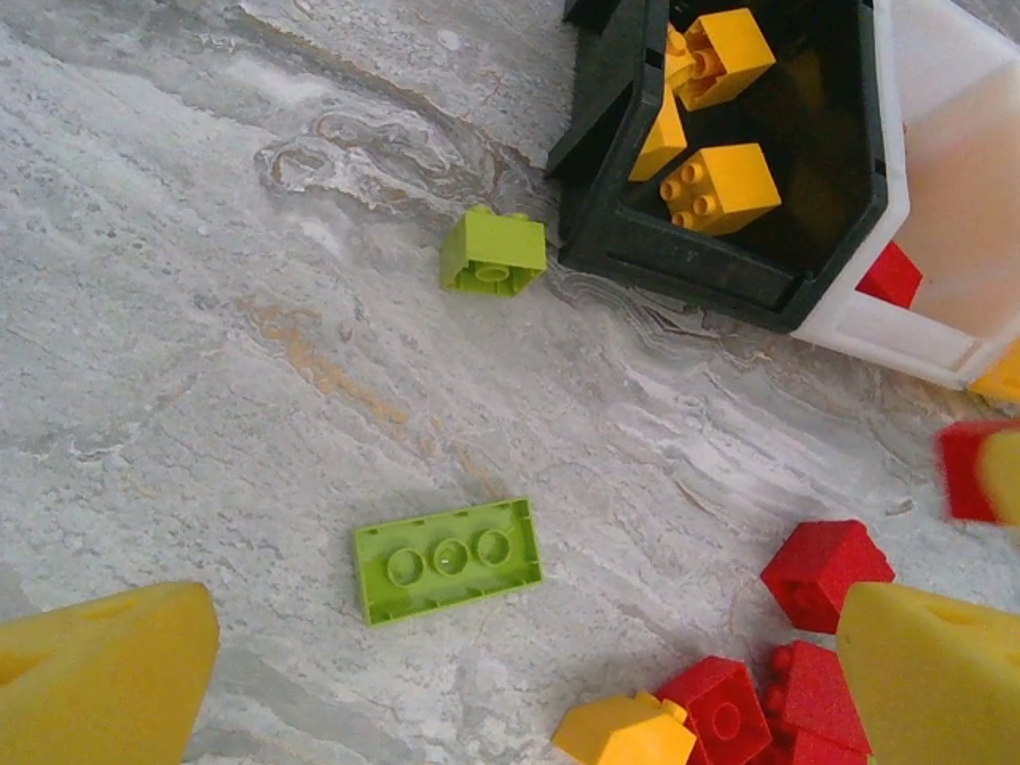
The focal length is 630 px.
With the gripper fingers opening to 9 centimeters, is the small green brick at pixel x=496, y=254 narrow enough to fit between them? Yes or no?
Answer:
yes
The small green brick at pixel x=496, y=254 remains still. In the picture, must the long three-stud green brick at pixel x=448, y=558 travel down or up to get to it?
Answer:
up
